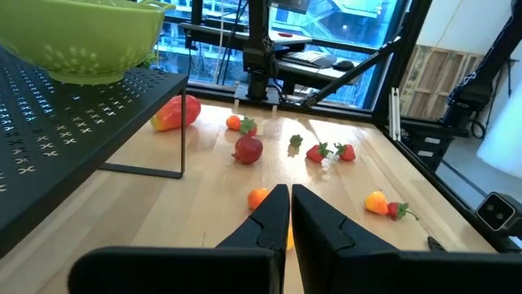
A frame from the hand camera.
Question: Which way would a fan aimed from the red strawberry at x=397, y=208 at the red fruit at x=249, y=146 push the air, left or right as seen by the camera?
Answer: left

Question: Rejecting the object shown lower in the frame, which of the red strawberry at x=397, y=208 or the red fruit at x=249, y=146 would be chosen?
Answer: the red fruit

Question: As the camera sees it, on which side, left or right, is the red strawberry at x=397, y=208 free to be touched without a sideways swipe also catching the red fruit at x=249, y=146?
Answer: right

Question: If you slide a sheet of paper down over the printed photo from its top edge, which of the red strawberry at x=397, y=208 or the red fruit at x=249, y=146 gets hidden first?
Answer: the red fruit

